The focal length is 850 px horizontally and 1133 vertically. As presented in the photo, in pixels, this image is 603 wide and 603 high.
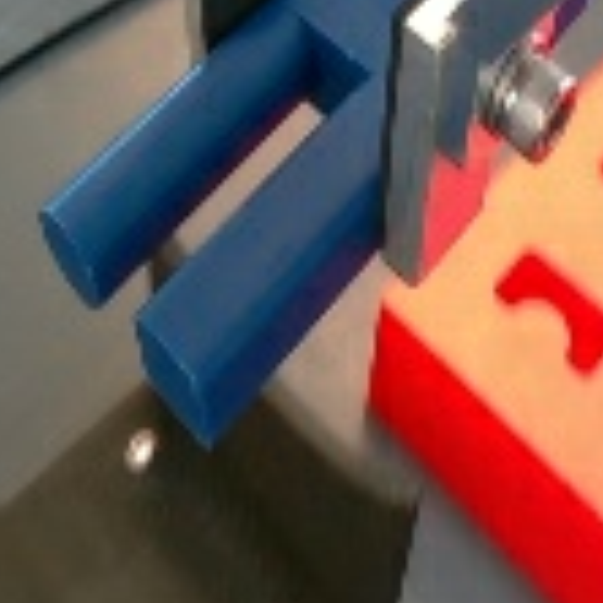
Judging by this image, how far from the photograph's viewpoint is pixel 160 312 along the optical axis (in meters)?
0.125

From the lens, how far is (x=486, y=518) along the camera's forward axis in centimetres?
31.0

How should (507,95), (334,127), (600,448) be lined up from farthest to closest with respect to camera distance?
(600,448) > (334,127) > (507,95)

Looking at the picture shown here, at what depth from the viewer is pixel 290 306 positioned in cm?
12.9

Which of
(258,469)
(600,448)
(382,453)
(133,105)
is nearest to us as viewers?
(600,448)

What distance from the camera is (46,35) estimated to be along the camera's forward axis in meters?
0.436

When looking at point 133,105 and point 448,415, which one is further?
point 133,105

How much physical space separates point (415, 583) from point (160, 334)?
0.203 metres

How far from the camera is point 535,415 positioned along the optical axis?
281 mm

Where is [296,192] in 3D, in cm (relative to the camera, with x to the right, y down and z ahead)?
(-0.1, -1.3, 13.4)

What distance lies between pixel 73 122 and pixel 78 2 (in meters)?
0.060

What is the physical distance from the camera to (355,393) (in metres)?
0.343

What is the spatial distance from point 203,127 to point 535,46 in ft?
0.188

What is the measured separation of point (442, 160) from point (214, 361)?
0.039 metres

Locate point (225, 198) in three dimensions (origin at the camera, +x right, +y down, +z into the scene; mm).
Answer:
(-36, -36, 394)

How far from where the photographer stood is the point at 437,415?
0.307m

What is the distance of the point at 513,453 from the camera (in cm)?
28.3

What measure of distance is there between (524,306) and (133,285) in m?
0.164

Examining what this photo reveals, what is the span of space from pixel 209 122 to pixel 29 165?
27.8 centimetres

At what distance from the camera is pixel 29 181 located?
0.394 m

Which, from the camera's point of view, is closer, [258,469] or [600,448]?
[600,448]

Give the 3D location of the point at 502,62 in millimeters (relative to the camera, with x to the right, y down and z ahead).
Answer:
(27, -24, 113)

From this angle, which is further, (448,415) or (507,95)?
(448,415)
